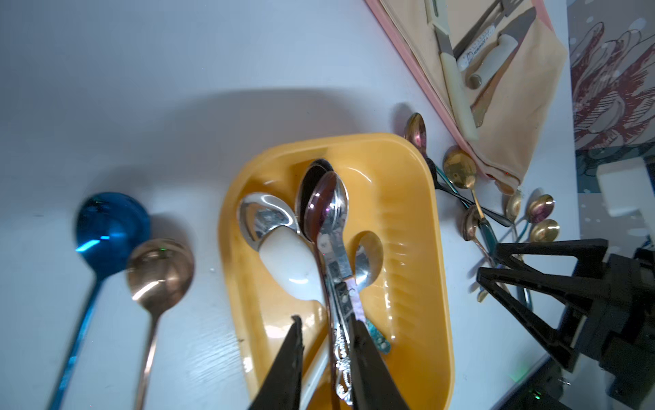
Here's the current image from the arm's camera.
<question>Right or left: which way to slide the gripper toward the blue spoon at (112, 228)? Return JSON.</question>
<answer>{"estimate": "left"}</answer>
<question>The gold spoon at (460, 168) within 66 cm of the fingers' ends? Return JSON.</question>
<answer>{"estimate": true}</answer>
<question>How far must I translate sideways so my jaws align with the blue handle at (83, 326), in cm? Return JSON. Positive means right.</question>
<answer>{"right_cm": -15.9}</answer>
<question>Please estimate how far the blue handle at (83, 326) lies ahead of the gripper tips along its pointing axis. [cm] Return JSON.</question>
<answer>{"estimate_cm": 3.7}</answer>
